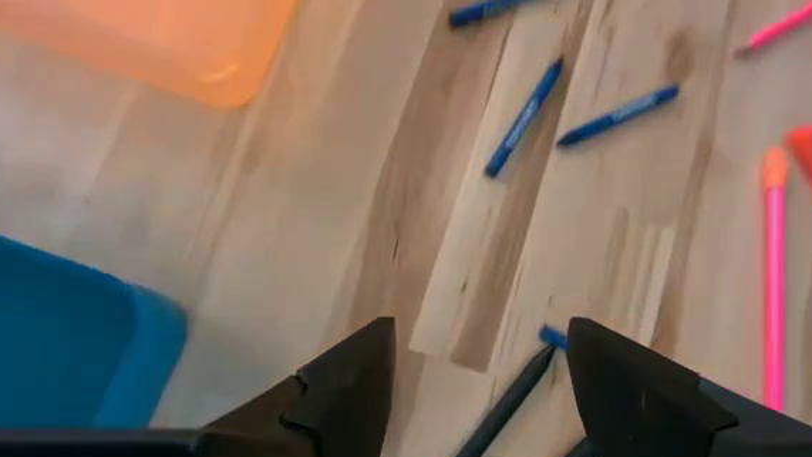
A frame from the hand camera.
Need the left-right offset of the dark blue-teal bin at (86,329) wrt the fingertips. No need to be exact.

left: 7 inches

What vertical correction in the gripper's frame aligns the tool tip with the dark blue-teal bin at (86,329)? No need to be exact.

down: 2 inches

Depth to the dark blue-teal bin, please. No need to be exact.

9 inches

